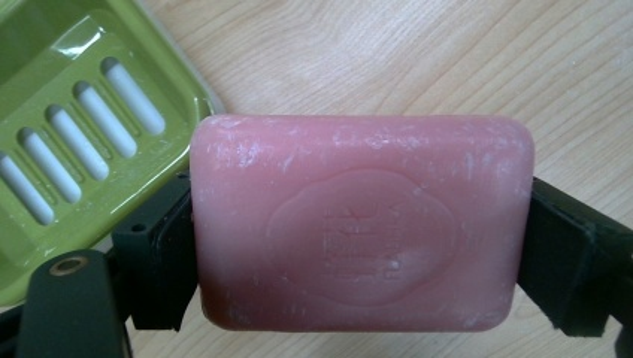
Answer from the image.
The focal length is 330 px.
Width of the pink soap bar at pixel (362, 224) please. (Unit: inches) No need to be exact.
Around 2 inches across.

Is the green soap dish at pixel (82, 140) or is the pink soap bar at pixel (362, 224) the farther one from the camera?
The green soap dish is further.

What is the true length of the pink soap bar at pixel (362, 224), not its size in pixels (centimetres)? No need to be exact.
Probably 7 centimetres.

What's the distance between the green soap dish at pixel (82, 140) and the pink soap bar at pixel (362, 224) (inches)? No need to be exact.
Roughly 6 inches.

